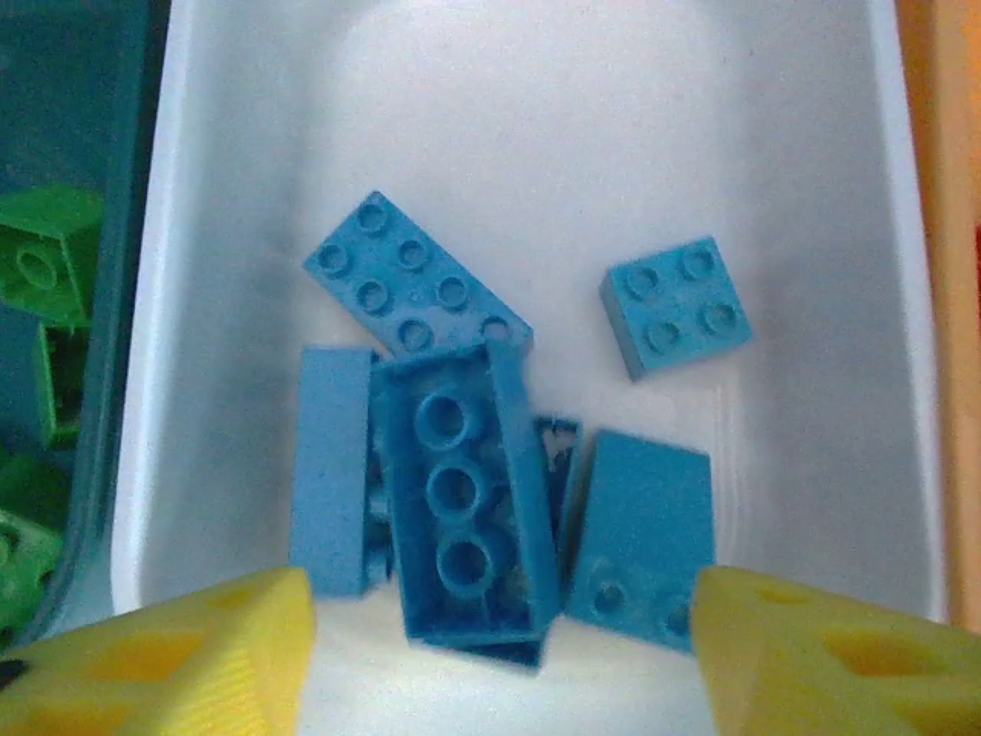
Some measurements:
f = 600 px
**If the green lego at pixel (49, 226) and the blue brick at pixel (672, 305) traded places, would the blue brick at pixel (672, 305) then be on the left or right of the green lego at pixel (49, 226) in the photo?**
left

**If this photo were rotated a full 360 degrees, would the green brick at pixel (36, 489) end up to the right or left of the blue brick at pixel (672, 305)?**
left

**Of the two sideways gaps around the dark teal tray at pixel (80, 62), is the gap to the left border the larger one?**
no

